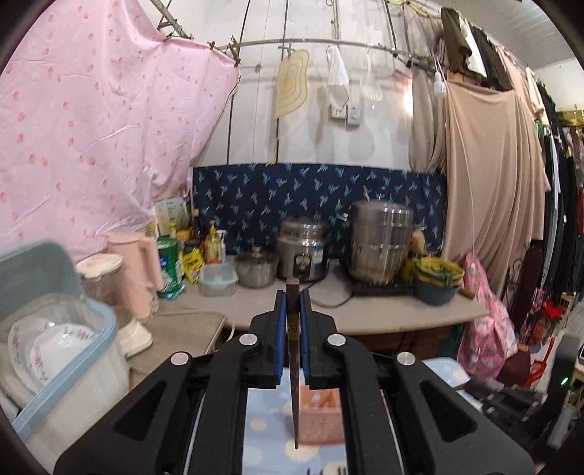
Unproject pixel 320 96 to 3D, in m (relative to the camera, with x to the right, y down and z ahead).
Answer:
(0.161, -0.827, 1.136)

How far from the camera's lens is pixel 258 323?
0.296 feet

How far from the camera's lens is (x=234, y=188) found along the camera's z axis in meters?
1.166

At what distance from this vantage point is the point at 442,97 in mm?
785

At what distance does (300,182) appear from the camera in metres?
1.138

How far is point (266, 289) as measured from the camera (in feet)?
2.959

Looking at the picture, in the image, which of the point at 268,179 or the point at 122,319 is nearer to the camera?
the point at 122,319

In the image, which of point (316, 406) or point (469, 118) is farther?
point (469, 118)

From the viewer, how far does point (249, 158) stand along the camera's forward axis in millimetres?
1224

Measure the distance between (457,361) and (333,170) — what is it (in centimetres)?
119.5

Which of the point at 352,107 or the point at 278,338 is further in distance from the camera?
the point at 352,107

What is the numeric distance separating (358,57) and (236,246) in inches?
56.54

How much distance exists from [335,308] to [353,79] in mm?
1286

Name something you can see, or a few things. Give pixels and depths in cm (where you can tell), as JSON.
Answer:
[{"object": "dark brown chopstick", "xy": [294, 365]}, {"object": "pink perforated utensil basket", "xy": [321, 417], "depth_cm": 26.7}]

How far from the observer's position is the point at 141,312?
52.5 centimetres

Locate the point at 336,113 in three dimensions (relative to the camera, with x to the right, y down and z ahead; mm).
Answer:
(248, -706, 1128)

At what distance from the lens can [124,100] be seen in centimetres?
49.5

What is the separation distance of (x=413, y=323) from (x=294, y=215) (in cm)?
78.6
